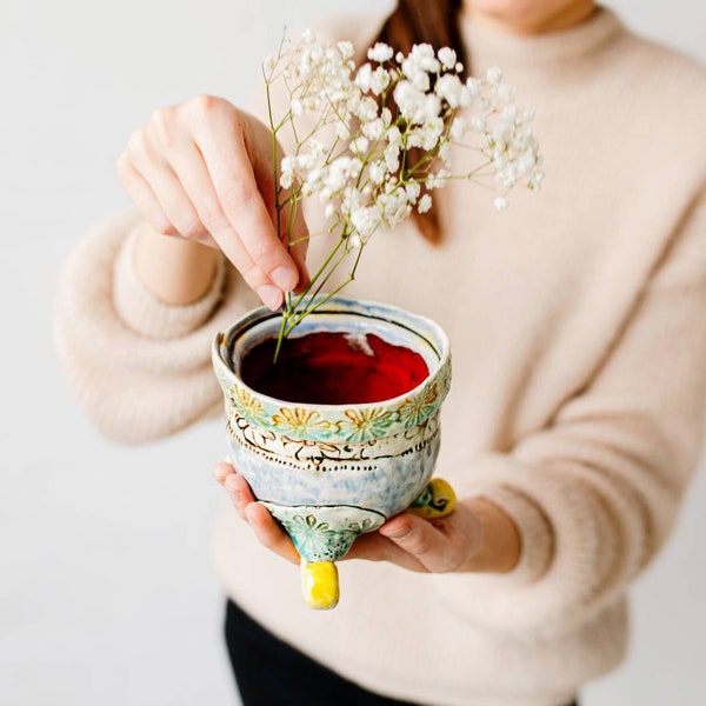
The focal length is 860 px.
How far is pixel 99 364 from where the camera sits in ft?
2.93

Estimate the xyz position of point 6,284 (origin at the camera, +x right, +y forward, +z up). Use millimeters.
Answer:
(-517, 1290, 103)

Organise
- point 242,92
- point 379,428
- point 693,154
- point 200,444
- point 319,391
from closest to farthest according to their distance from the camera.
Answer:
point 379,428 → point 319,391 → point 693,154 → point 242,92 → point 200,444

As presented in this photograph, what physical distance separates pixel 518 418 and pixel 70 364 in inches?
19.3

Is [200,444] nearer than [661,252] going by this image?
No

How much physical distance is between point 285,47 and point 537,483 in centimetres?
59

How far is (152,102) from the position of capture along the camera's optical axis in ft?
3.92

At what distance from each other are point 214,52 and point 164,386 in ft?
1.72

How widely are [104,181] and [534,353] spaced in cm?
68

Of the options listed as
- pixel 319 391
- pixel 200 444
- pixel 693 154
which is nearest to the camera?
pixel 319 391

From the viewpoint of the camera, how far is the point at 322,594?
521 millimetres

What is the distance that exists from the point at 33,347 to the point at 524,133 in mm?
1069

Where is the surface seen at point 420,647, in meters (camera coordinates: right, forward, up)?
(0.08, 0.98, -0.33)

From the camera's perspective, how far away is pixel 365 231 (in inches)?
17.4

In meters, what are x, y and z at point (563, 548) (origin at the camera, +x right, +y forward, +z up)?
(0.21, 0.85, -0.19)

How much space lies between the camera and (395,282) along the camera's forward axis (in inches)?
35.9

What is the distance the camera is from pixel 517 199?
0.90 meters

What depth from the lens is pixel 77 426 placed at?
4.63ft

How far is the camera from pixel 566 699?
102cm

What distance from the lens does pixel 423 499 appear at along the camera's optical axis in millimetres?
630

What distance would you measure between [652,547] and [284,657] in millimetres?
450

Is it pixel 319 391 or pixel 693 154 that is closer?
pixel 319 391
